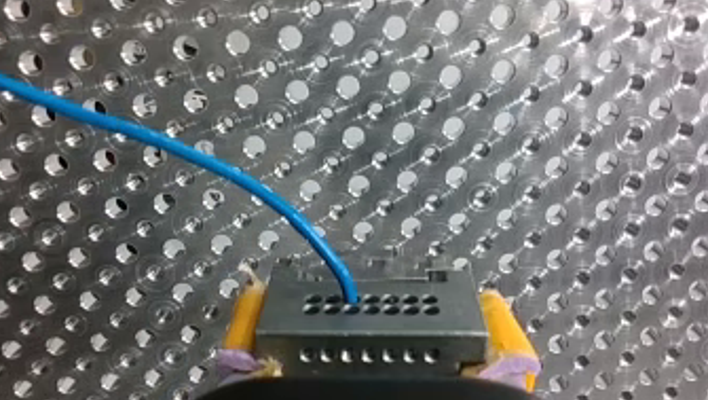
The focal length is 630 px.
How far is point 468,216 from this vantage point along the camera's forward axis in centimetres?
25.5

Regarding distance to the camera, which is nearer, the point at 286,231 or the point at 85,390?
the point at 286,231

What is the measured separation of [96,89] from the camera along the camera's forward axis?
0.24 m

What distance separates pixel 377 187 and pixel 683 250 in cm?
12.8

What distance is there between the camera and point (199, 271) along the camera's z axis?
264 mm

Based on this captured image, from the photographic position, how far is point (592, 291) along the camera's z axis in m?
0.26

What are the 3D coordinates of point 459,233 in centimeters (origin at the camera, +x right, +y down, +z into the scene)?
(4.3, 1.4, 25.7)

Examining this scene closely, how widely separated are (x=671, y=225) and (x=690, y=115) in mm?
44

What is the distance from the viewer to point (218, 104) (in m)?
0.24

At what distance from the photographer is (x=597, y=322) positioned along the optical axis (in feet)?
0.88

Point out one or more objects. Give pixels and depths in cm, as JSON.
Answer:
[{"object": "connector", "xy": [368, 331], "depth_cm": 11.7}, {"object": "counter", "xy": [599, 102], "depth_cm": 24.1}]

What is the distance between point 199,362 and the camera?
27.4 centimetres

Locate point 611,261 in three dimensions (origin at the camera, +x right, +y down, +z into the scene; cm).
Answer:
(10.6, 2.5, 26.0)

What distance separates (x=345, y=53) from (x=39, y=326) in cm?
17.5

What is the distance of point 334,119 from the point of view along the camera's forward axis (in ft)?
0.81

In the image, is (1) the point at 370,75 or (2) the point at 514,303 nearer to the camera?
(1) the point at 370,75

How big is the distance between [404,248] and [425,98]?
0.06 meters

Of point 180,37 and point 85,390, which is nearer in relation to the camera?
point 180,37
